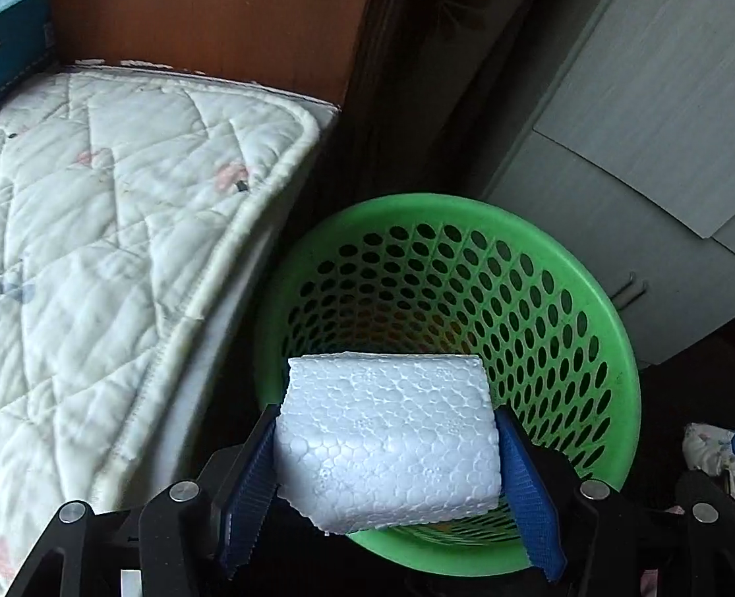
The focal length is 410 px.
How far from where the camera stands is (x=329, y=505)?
0.316 ft

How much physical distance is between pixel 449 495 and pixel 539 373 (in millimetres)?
292

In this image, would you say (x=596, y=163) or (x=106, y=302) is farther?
(x=596, y=163)

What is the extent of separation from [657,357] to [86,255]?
111.0cm

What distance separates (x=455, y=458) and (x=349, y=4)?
255 millimetres

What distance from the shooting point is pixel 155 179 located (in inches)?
7.96

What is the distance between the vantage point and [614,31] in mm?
319

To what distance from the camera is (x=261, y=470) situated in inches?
3.58

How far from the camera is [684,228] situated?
1.657 ft

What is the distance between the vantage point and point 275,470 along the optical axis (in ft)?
0.33

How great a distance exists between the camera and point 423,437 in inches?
4.02

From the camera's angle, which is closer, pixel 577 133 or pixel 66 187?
pixel 66 187

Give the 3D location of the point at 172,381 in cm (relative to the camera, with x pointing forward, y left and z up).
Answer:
(15.6, 8.3, -3.4)

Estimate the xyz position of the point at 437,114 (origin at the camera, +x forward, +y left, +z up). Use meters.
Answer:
(0.595, -0.109, 0.295)

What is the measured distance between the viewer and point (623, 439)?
0.22 m

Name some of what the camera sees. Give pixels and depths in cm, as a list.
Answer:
- quilted bed (58,269): 16.3 cm
- white foam block (391,442): 10.2 cm

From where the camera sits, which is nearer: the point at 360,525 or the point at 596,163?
the point at 360,525

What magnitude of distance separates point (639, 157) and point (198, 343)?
22.07 inches
